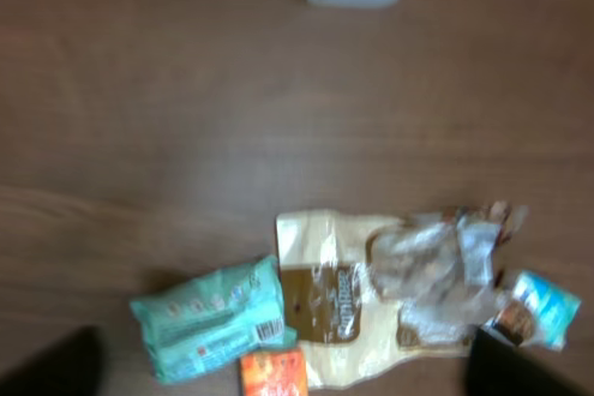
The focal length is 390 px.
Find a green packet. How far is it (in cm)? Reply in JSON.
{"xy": [213, 318], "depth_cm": 30.1}
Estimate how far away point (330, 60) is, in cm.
34.5
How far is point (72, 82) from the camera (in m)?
0.303
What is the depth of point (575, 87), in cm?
39.9
